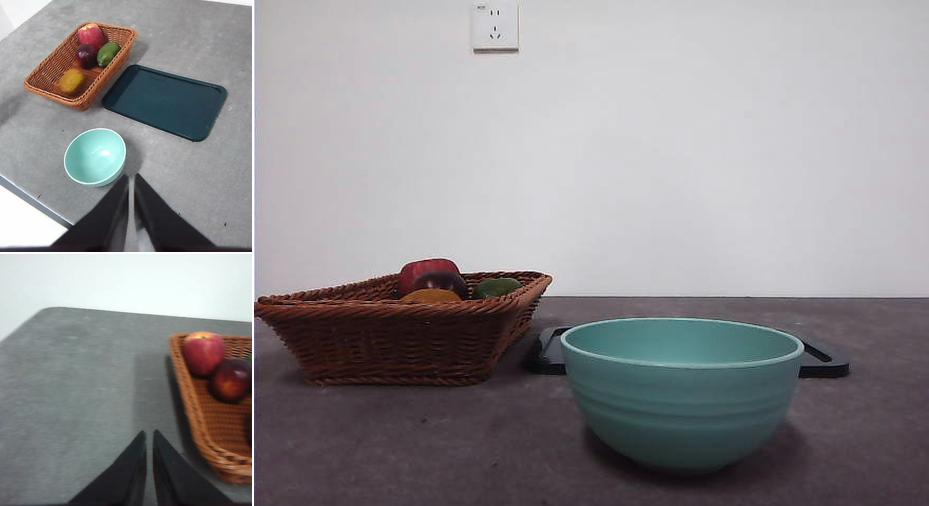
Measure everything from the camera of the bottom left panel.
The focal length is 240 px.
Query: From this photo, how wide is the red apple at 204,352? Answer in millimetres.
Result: ~65 millimetres
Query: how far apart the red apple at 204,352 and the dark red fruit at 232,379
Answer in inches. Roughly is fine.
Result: ~3 inches
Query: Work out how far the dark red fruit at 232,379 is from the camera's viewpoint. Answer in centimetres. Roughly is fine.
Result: ~33 centimetres
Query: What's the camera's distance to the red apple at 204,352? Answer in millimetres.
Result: ~373 millimetres
